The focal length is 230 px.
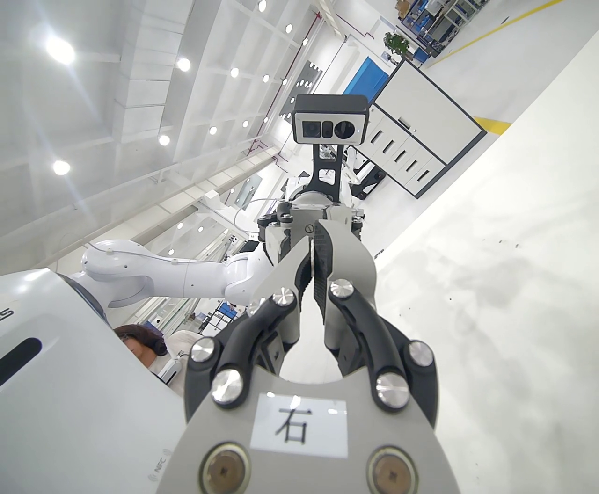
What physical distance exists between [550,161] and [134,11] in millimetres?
3739

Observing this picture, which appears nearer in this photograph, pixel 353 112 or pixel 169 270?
pixel 353 112

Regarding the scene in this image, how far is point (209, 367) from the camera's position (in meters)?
0.064

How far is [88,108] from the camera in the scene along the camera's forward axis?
253.8 cm

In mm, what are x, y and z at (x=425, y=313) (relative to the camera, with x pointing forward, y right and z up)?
(310, 167, -113)

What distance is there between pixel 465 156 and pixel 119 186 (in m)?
4.576

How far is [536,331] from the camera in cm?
17.8

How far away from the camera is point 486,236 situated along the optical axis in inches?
11.40

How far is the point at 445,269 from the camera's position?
323 mm

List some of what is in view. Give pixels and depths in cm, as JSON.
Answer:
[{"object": "thin metal key", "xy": [312, 259], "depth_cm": 11.8}, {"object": "tabletop", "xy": [492, 280], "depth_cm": 24.7}]

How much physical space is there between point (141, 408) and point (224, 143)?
5.720m

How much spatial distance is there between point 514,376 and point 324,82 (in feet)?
20.994

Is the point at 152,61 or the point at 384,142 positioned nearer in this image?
the point at 384,142

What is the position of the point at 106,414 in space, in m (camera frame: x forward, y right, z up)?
(0.267, -0.270, -0.248)

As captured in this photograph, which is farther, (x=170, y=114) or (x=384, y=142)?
(x=170, y=114)

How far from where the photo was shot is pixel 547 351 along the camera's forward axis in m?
0.162

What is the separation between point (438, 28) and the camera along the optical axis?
4.050 meters

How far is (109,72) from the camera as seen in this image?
2489 millimetres
